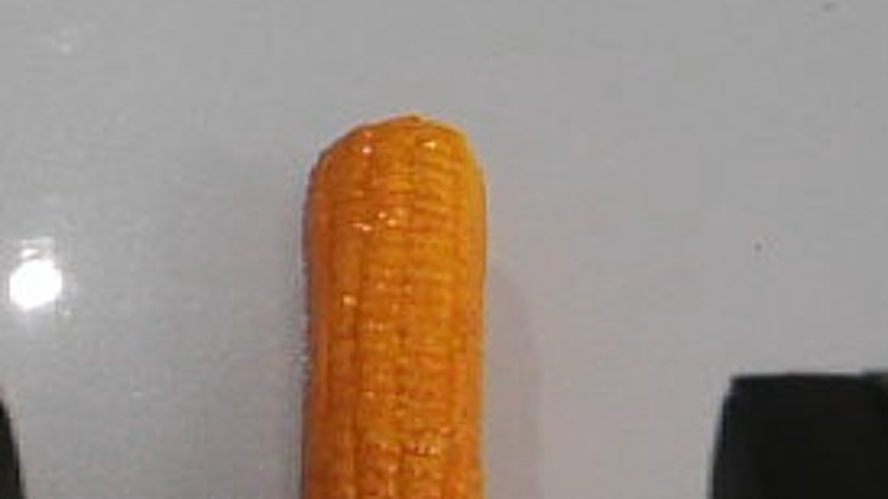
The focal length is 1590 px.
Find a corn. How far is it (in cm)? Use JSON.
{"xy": [397, 205], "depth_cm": 36.4}
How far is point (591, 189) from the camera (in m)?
0.419
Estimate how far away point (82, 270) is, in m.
0.411
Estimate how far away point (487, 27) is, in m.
0.455
